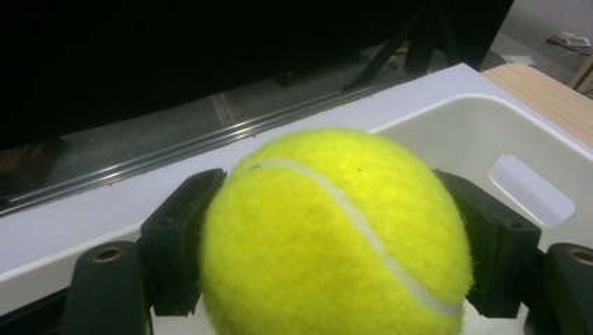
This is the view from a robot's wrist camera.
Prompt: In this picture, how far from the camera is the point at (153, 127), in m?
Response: 1.265 m.

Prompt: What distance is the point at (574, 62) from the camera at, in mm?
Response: 1434 mm.

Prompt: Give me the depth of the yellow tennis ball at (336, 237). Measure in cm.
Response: 4.4 cm.

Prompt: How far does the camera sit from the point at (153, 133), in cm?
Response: 124.6 cm.

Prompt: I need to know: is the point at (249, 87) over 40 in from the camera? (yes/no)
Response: Yes.

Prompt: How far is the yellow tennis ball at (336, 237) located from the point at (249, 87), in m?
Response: 1.444 m.

